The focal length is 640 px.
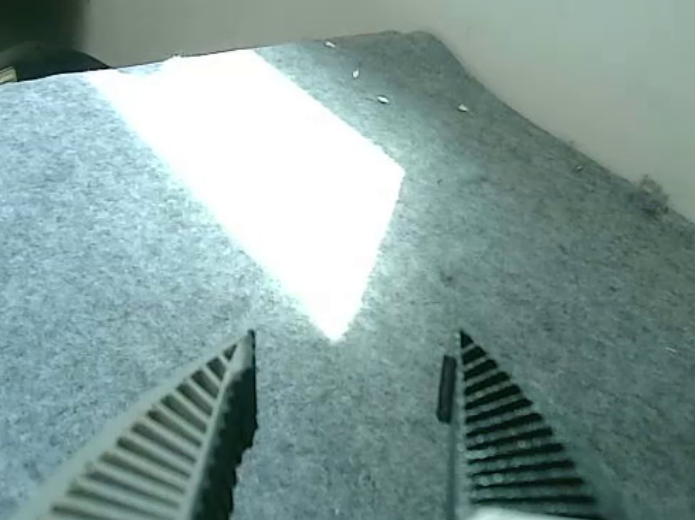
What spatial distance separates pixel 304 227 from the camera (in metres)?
0.306

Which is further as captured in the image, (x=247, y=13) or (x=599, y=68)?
(x=247, y=13)

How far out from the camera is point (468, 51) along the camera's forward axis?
1.538 feet

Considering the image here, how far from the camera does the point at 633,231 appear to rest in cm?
36.4

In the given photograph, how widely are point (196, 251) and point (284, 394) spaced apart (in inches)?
3.15

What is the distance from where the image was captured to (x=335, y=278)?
0.941 feet

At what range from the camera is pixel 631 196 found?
0.393 m

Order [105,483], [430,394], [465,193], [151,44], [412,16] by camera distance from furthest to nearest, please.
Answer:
[151,44] > [412,16] > [465,193] > [430,394] > [105,483]

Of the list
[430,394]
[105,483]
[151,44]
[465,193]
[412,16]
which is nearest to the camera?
[105,483]

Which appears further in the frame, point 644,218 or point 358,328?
point 644,218

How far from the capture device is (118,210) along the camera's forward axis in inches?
11.25

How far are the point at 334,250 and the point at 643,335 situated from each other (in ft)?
0.492

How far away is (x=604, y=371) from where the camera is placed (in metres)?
0.283

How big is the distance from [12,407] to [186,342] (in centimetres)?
6.3

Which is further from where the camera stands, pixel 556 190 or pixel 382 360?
pixel 556 190

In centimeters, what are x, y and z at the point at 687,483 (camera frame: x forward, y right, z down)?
(25.0, 13.0, 8.5)

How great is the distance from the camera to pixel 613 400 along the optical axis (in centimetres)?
27.2

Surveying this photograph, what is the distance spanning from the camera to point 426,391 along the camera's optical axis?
254 millimetres

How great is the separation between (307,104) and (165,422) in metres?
0.307

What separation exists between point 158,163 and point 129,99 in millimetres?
54

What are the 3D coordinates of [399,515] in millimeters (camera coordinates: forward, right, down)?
(216, 17, 85)

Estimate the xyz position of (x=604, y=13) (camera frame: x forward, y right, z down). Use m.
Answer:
(0.395, 0.157, -0.151)

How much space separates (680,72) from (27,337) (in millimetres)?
367
